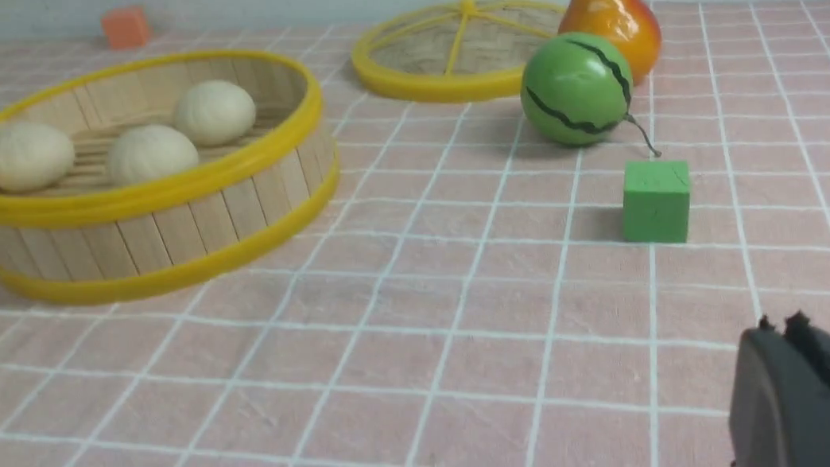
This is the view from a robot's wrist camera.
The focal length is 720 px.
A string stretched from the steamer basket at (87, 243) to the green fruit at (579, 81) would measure 301 mm.
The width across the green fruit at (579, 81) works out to 73 mm.
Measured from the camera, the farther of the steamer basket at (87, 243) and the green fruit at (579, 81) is the green fruit.
